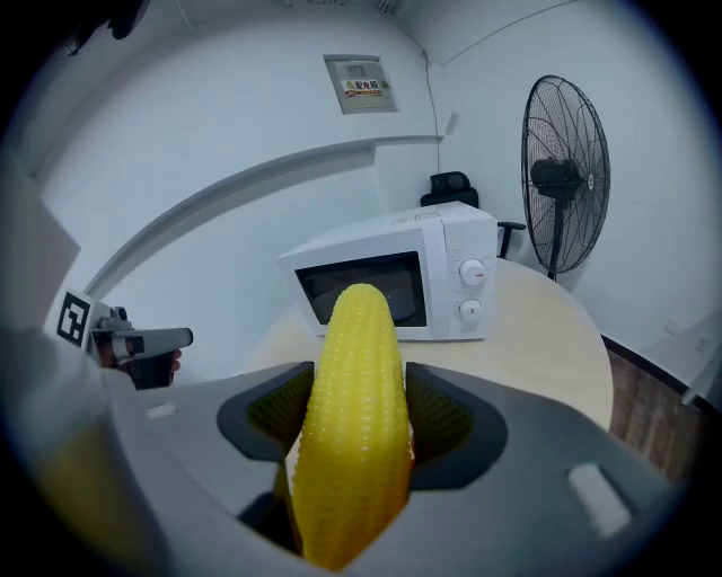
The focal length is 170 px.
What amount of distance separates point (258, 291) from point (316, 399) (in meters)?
1.32

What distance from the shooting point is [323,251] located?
32.1cm

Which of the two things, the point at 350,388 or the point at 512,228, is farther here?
the point at 512,228

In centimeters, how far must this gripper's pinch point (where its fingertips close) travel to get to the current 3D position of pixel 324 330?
36.5

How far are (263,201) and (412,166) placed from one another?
1.13m

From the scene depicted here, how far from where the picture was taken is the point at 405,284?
0.30 metres

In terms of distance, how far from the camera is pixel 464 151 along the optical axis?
1.04 metres

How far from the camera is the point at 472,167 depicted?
3.450 ft

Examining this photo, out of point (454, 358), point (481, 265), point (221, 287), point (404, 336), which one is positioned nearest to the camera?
point (481, 265)

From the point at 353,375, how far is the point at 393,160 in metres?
1.42

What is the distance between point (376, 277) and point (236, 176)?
3.638 feet

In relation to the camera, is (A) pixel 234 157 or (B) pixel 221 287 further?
(B) pixel 221 287

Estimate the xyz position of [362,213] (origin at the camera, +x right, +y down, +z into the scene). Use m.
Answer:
(0.007, -0.518, 1.254)

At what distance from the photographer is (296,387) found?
0.07 m

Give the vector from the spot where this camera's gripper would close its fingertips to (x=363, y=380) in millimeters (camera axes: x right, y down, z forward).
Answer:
(8, -9, -38)

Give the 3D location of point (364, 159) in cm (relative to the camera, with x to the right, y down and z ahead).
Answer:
(2.4, -91.9, 112.5)

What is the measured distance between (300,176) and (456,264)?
3.884 feet

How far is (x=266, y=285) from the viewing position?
3.821 ft

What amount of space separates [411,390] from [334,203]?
4.162ft

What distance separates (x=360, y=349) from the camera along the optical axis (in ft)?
0.26

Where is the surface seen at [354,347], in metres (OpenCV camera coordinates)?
(-0.003, 0.033, 0.081)

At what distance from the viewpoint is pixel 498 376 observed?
9.15 inches

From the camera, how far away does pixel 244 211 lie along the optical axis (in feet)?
3.15

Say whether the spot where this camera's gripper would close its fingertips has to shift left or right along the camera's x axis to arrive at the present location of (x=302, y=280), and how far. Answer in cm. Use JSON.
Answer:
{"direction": "left", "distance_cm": 12.8}

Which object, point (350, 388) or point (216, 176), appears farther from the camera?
point (216, 176)

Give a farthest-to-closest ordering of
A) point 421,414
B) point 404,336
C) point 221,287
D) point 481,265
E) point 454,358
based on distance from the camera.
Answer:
point 221,287 > point 404,336 > point 454,358 > point 481,265 > point 421,414

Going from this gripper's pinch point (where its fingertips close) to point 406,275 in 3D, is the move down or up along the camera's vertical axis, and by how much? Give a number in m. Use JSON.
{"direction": "up", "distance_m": 0.062}
